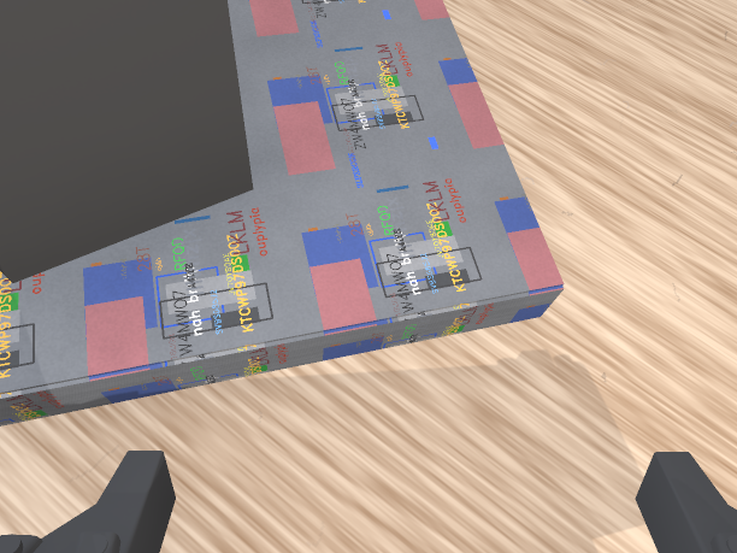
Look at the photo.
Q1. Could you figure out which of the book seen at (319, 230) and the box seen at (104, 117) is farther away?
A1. That would be the book.

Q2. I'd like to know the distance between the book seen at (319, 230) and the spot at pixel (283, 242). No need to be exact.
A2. ~10 millimetres

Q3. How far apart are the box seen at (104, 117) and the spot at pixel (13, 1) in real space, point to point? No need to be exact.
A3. I get 28 millimetres.

